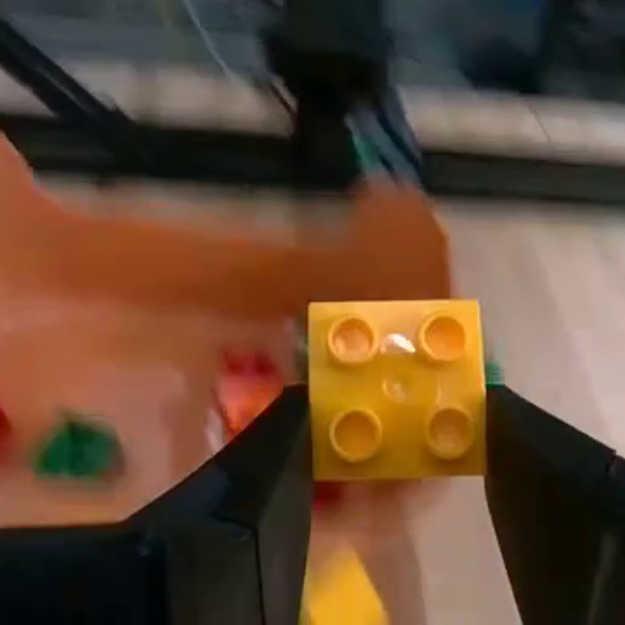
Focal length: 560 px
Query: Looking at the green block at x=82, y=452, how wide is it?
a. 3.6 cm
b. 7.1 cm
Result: a. 3.6 cm
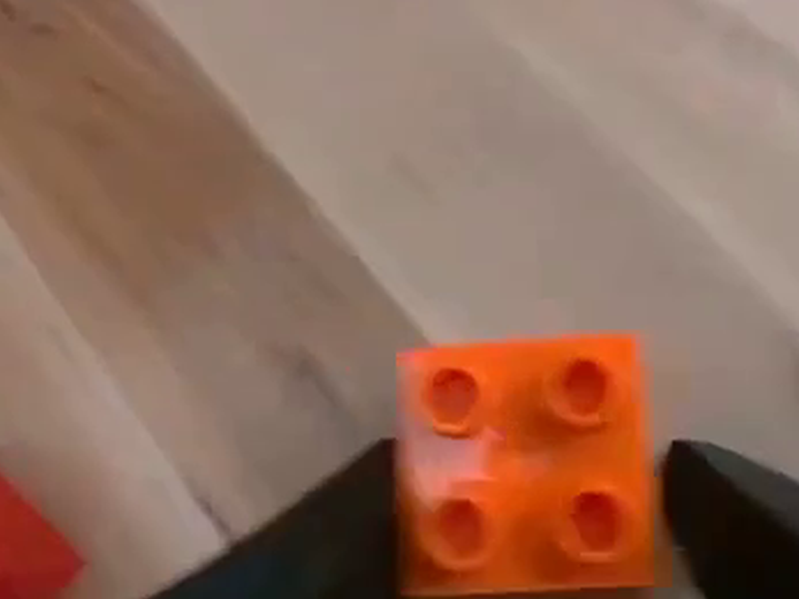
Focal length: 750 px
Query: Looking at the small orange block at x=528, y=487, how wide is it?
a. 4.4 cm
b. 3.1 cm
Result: b. 3.1 cm
